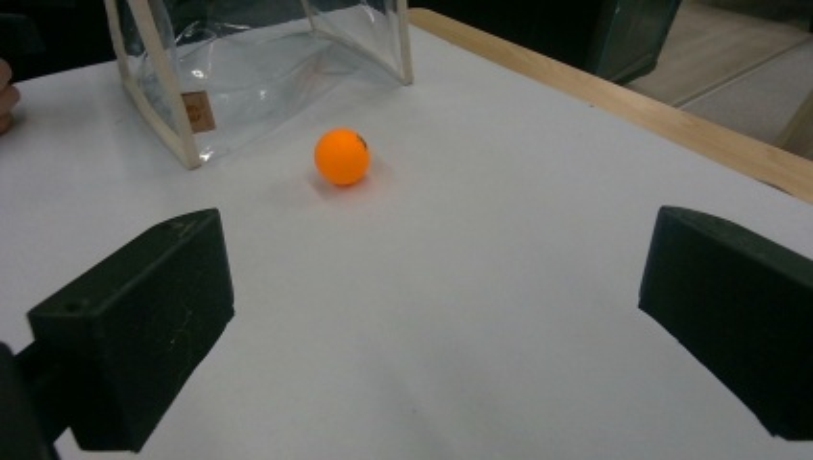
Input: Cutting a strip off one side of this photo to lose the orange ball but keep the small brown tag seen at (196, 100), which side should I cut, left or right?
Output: right
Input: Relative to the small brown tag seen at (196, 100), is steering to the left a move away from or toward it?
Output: toward
